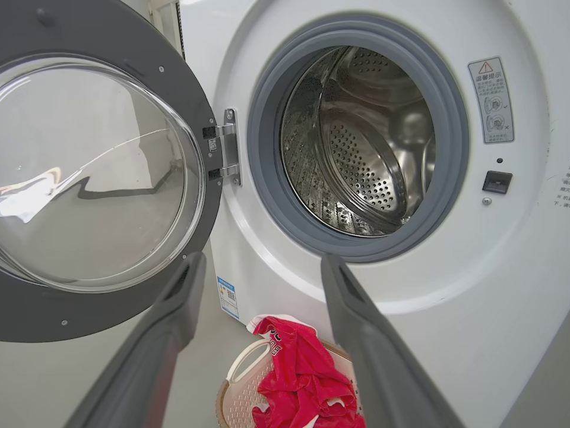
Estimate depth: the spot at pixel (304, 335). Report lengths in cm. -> 49.2 cm
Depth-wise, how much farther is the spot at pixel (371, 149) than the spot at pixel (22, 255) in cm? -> 38.1 cm
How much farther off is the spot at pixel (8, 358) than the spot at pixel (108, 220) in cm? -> 19.1 cm
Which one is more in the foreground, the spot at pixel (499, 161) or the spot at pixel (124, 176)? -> The spot at pixel (499, 161)
